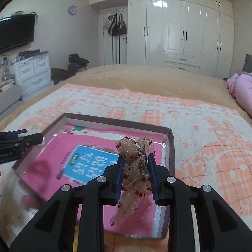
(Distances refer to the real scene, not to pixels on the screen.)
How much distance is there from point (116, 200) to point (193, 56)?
271.2 cm

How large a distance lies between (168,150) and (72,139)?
229mm

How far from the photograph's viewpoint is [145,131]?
10.92 inches

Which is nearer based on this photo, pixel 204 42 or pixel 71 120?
pixel 71 120

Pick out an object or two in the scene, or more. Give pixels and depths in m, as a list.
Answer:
- wardrobe [185, 32]: 1.615 m
- sheer peach bow hair clip [135, 170]: 0.115 m
- tan bed cover [156, 77]: 0.822 m

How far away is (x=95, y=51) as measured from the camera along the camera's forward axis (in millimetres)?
2735

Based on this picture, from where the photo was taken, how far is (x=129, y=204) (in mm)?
105

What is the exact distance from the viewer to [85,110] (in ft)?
1.316

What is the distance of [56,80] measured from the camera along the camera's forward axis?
1.402 m

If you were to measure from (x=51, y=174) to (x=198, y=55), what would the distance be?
9.109 feet

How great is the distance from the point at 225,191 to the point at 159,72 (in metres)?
1.115

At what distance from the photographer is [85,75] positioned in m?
0.946

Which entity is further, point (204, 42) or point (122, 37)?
point (122, 37)

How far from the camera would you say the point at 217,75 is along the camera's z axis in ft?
6.047

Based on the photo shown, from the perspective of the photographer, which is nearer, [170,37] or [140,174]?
[140,174]

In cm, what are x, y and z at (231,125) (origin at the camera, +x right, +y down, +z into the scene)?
(39.1, -0.4, 31.2)

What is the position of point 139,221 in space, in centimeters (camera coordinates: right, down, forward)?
(1.7, 14.1, 13.2)

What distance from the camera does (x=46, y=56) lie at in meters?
1.118
